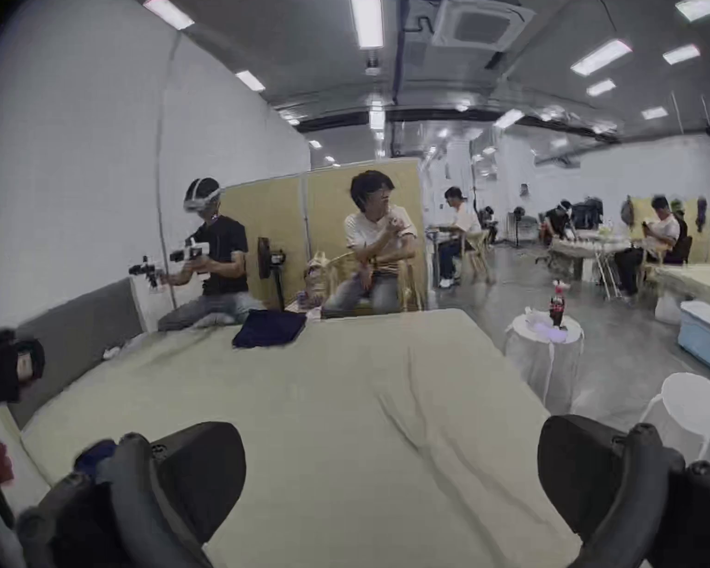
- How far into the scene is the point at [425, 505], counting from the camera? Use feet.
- 1.0 ft.
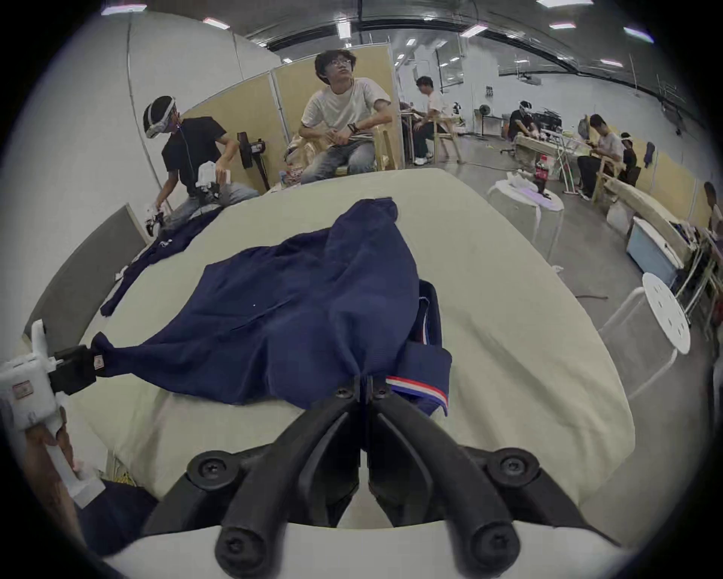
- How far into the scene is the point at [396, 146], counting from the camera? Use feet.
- 4.4 ft.
